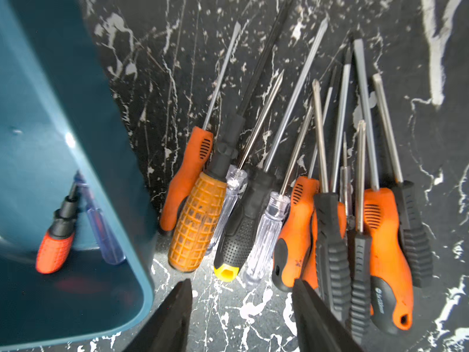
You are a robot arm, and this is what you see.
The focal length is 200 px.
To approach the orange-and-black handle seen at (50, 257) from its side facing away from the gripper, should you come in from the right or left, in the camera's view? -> left
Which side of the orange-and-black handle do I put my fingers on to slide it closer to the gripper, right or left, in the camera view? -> left
